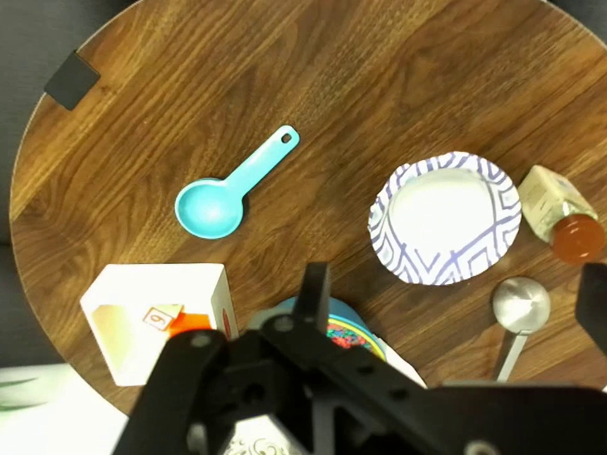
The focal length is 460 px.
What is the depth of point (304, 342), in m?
0.11
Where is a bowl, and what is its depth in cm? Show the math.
Pixel: (444, 217)
Edges: (371, 239), (518, 200)
Span in pixels = √((518 - 371)² + (239 - 200)²) = 152 px
True span ≈ 14.9 cm
Distance from the camera = focal length · true span / span in pixels = 460 · 14.9 / 152 = 45.1 cm
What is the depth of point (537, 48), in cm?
40.7
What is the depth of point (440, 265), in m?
0.50
